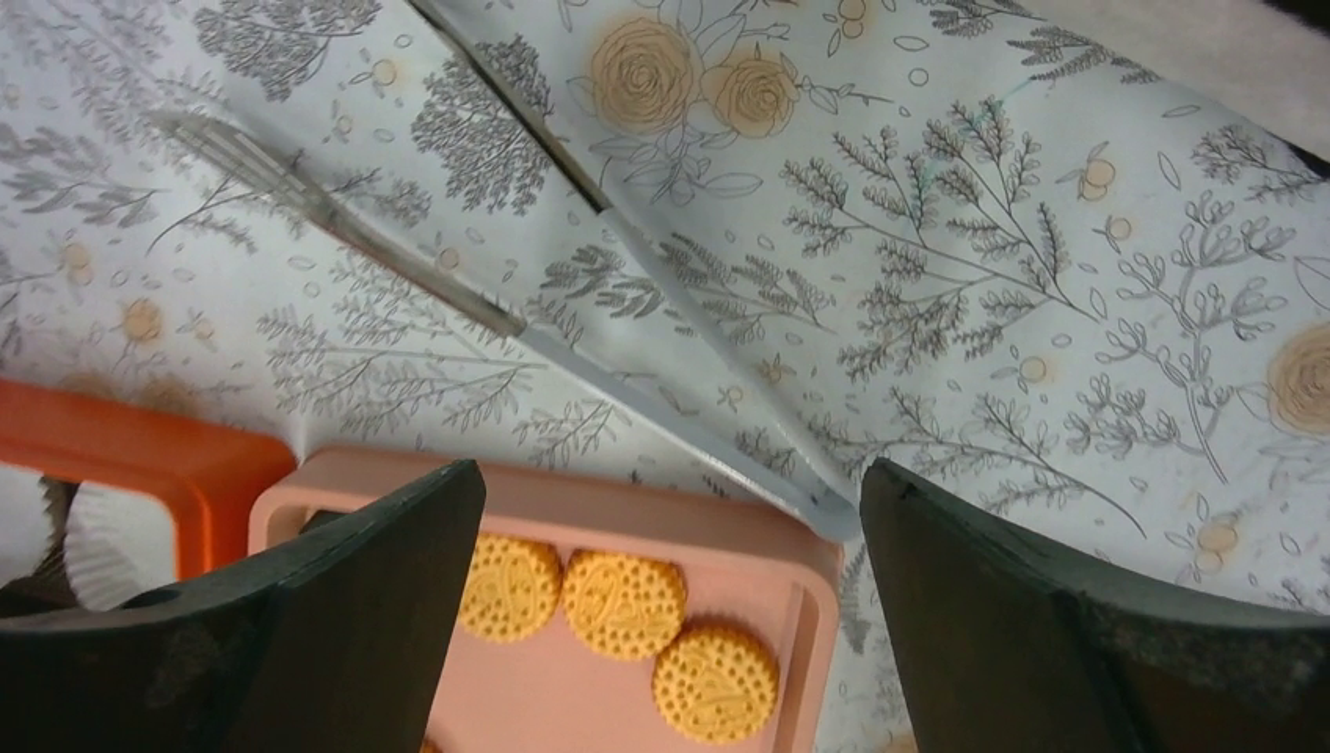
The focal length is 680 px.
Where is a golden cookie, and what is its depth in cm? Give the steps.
Position in the image: (625, 595)
Opposite edges: (563, 595), (683, 619)
Apparent size = √((683 − 563)² + (619 − 595)²) = 122 px
True size ≈ 4.7 cm
Depth = focal length × true size ÷ apparent size = 680 × 4.7 ÷ 122 = 26.2 cm
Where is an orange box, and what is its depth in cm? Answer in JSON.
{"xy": [201, 466], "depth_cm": 25.8}
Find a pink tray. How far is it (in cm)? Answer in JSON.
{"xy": [534, 697], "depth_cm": 28.3}
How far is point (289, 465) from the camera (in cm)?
29.2
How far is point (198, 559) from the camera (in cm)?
24.7
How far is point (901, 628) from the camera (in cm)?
12.2
